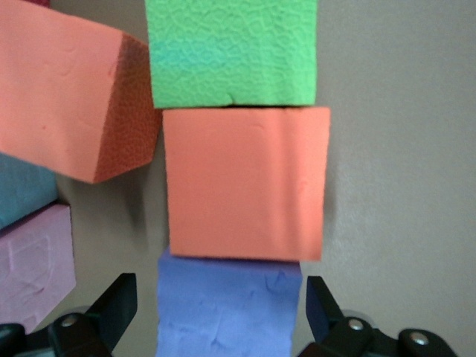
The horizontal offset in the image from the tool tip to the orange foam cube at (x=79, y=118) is 2.0 inches left.
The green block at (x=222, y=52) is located 4.9 inches from the end effector's fingertips.
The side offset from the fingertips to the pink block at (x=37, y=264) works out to 4.0 inches left.
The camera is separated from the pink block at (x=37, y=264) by 6.3 inches.
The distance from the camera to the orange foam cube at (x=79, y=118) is 4.3 inches.
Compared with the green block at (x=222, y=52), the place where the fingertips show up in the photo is lower.
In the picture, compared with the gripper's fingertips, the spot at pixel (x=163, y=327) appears lower.
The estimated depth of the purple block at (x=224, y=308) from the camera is 4.8 inches.
